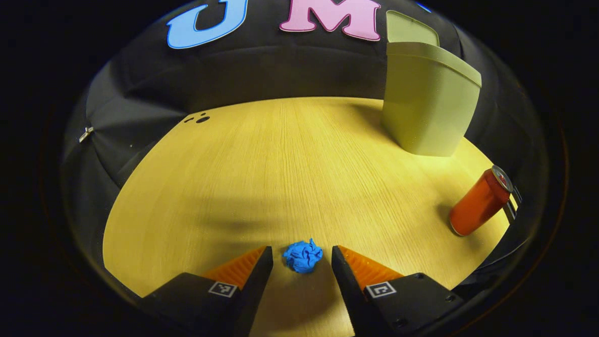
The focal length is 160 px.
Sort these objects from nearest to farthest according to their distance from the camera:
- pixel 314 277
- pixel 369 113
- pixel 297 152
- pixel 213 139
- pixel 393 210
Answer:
1. pixel 314 277
2. pixel 393 210
3. pixel 297 152
4. pixel 213 139
5. pixel 369 113

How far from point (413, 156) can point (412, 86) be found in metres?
0.169

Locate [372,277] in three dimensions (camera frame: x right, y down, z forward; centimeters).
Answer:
(4.8, 8.0, 7.4)

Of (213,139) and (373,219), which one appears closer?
(373,219)

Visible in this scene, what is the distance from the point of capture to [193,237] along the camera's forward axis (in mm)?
160

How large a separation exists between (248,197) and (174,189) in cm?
15.4

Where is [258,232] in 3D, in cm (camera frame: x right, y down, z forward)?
(-4.9, 8.5, 17.2)

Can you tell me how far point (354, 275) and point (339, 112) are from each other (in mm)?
470

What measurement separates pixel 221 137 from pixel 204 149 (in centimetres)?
5.6

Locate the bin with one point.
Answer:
(427, 104)

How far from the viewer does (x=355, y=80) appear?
502 mm

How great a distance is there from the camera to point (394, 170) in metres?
0.249

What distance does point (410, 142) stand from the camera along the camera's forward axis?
27.5cm

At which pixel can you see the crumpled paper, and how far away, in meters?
(303, 257), 0.135 meters

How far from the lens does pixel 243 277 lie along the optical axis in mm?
78

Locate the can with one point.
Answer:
(477, 203)

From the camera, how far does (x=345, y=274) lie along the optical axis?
86 millimetres

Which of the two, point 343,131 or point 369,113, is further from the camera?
point 369,113

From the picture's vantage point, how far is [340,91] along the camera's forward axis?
543mm

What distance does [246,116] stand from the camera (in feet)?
1.480
